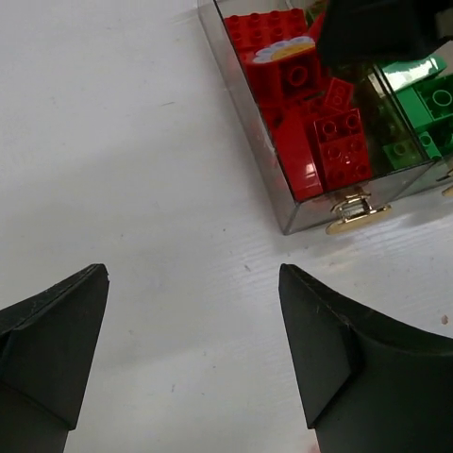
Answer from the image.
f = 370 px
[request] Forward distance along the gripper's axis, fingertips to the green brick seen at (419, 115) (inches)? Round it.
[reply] 5in
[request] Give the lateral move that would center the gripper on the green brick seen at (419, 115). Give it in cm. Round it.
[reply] Right: 15cm
